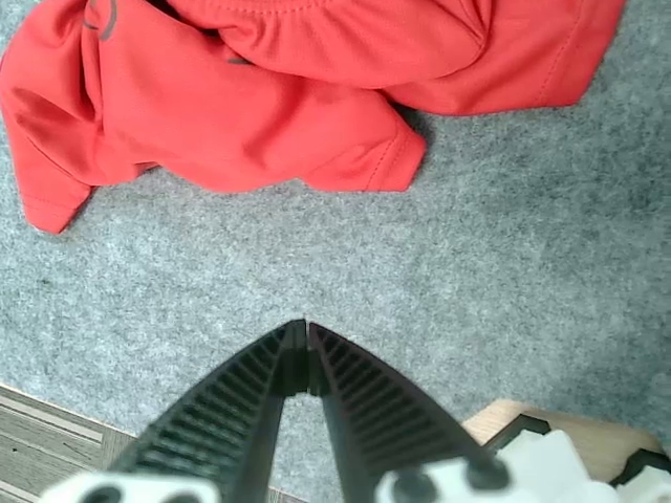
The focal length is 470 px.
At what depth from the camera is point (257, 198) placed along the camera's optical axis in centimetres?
24.1

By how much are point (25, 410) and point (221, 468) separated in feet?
3.88

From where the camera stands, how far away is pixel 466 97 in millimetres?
200

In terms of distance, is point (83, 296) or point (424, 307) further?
point (83, 296)

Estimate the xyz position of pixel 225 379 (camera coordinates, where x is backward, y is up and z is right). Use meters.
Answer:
(-0.104, -0.028, -0.024)

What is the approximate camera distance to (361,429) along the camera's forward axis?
3.52 inches

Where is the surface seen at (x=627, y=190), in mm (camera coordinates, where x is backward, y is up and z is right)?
(-204, 27, 126)

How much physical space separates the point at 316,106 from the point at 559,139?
0.11 meters

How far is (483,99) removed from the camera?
0.20 metres

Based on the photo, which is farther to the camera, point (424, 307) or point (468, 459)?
point (424, 307)

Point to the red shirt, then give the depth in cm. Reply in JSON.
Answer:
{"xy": [263, 94], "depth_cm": 19.5}

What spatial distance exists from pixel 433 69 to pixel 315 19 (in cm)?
5.1

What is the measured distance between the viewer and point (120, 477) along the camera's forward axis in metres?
0.07

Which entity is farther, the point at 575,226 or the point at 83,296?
the point at 83,296

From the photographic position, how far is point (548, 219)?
0.21 metres

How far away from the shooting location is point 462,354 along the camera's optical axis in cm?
22.7

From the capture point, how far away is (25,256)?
0.920 ft
